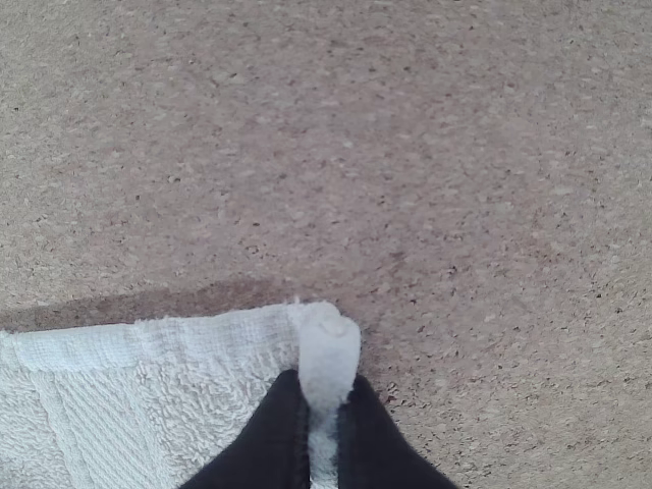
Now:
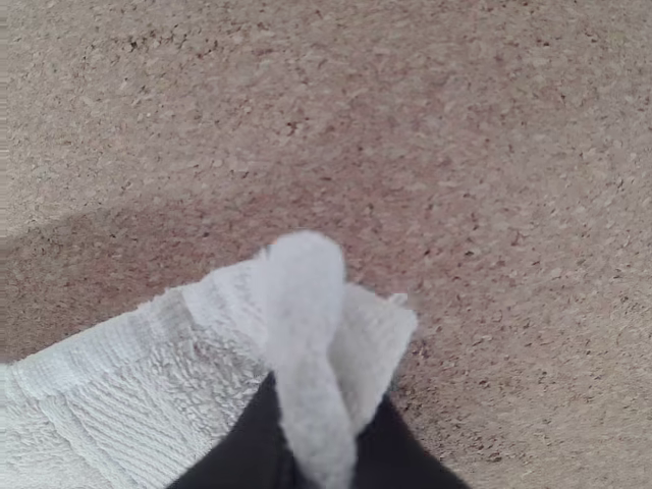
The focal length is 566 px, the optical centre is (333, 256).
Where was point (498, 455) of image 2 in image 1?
out of view
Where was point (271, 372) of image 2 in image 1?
moved
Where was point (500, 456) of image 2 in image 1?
out of view
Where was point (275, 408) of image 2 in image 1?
on the gripper
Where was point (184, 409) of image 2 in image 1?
moved
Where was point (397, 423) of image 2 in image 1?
on the gripper
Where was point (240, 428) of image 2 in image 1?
on the gripper
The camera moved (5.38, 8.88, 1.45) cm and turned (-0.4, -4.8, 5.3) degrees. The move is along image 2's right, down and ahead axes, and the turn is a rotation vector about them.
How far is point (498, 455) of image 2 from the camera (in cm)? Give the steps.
In image 1: out of view, so can't triangulate
Depth by eye ~ 10.5 cm
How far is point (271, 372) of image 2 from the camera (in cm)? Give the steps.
In image 1: it moved, so can't triangulate
Depth by eye ~ 9.3 cm
